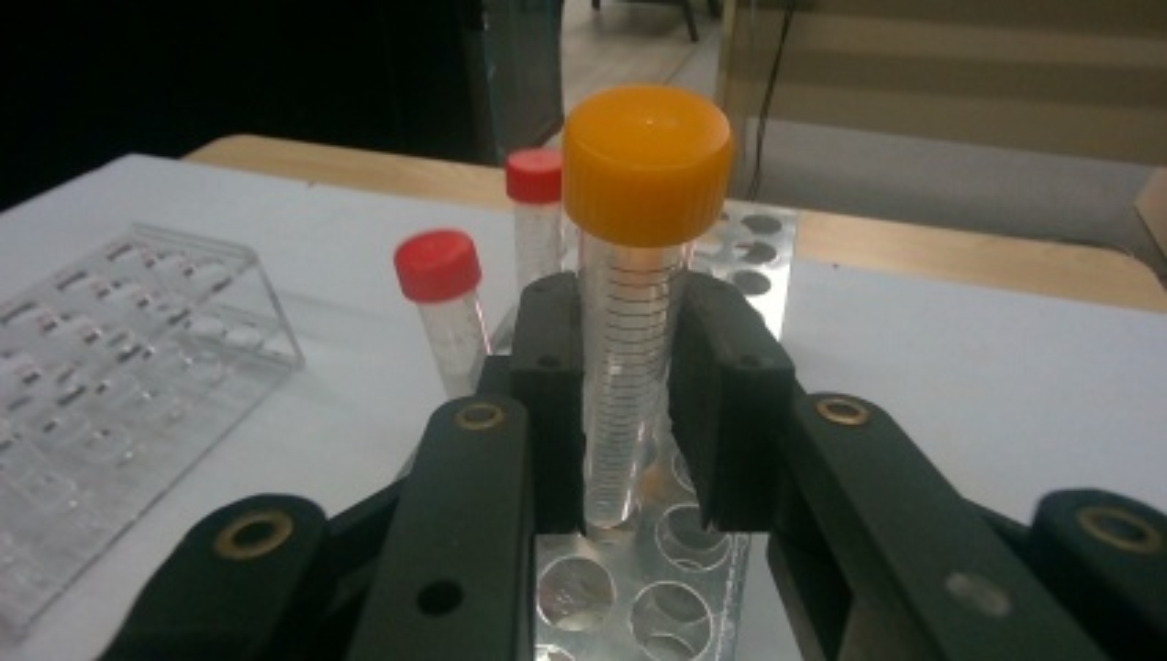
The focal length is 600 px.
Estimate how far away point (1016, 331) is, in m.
0.325
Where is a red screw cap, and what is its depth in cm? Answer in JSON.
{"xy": [436, 257], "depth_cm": 15.0}
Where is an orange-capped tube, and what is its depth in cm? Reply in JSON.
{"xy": [645, 133], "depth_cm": 6.3}
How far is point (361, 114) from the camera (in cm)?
138.0
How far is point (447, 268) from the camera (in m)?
0.150
